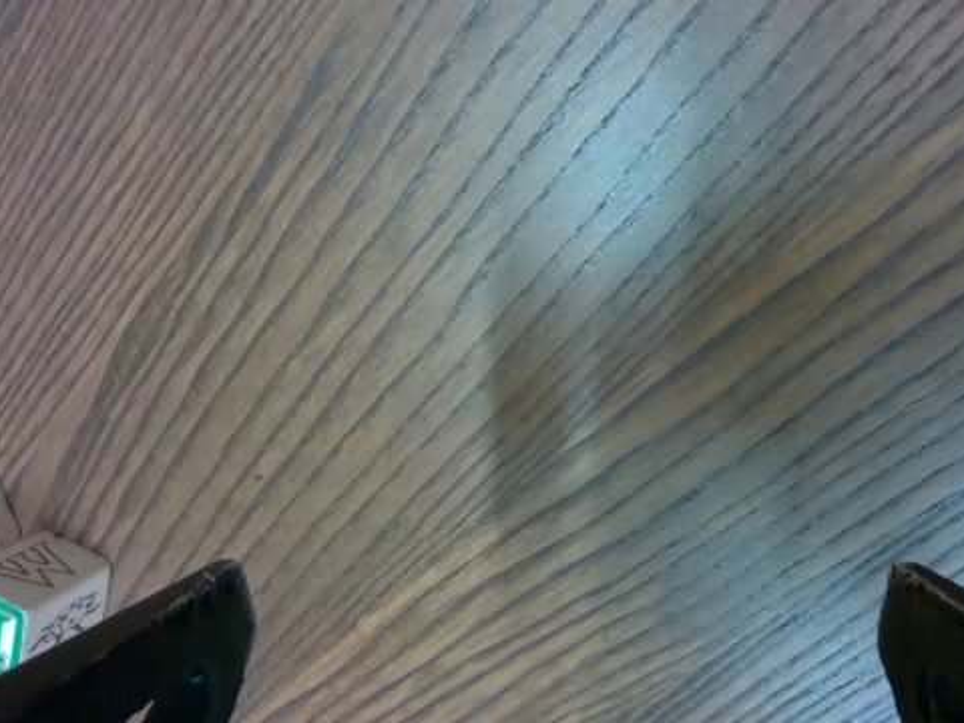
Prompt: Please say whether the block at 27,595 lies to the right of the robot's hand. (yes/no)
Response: No

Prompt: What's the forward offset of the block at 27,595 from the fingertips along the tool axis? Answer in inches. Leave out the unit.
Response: 3.4

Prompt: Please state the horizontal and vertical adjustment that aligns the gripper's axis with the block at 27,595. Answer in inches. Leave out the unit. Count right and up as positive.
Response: [-6.9, -3.4]

